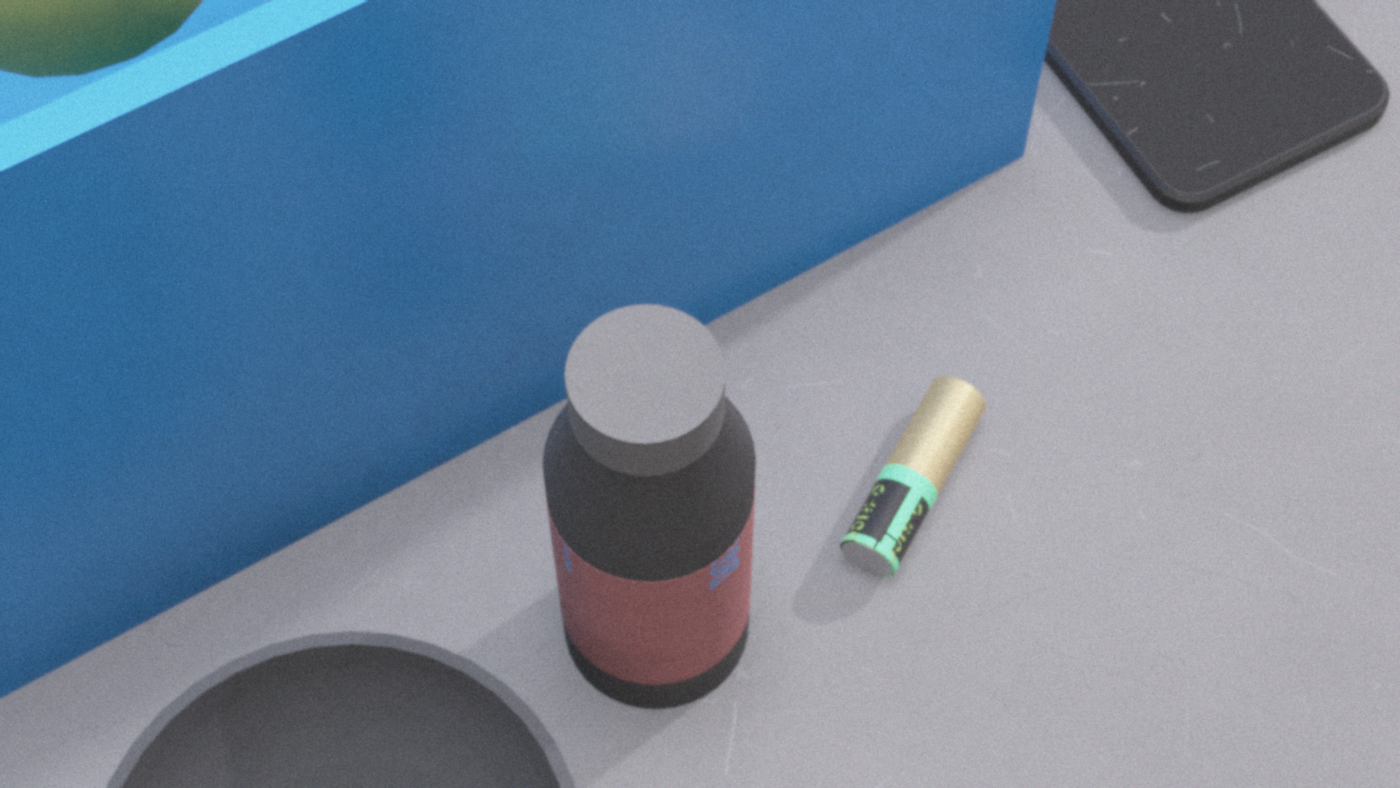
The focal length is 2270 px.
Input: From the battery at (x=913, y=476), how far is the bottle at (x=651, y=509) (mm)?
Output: 108 mm.
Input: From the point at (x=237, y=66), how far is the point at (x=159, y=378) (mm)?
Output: 85 mm.
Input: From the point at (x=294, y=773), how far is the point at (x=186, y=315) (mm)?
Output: 114 mm.
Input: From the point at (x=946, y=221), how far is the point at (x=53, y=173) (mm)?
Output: 258 mm.
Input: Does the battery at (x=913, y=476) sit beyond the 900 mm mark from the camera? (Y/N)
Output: N.
